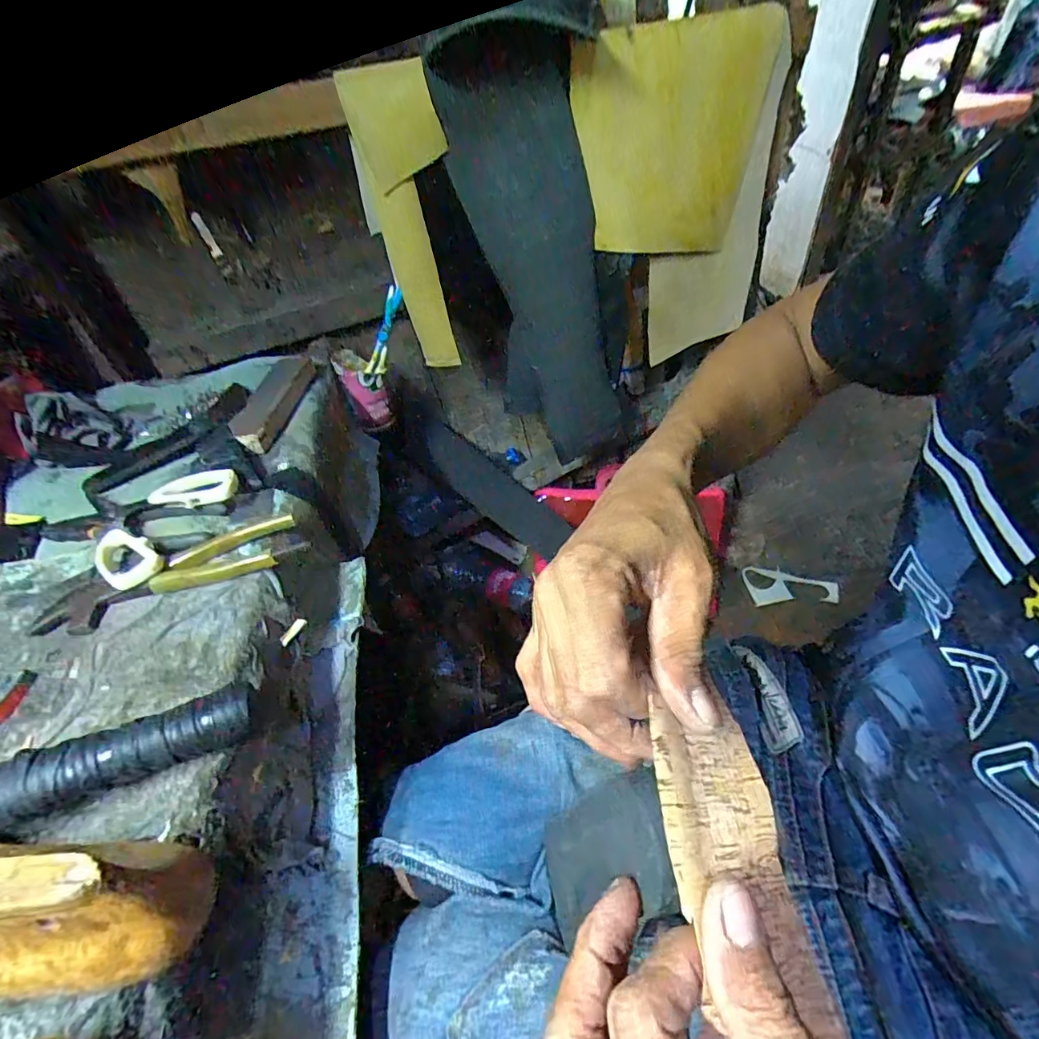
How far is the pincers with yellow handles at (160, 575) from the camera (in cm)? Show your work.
Opposite edges: (33, 635), (303, 542)
True size ≈ 23.3 cm
Apparent size = √((303 - 33)² + (635 - 542)²) = 286 px
Focal length ≈ 500 px
Depth = focal length × true size / apparent size = 500 × 23.3 / 286 = 40.7 cm
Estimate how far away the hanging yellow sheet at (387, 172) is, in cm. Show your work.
Opposite edges: (378, 63), (456, 366)
True size ≈ 36.5 cm
Apparent size = √((456 - 378)² + (366 - 63)²) = 313 px
Depth = focal length × true size / apparent size = 500 × 36.5 / 313 = 58.3 cm
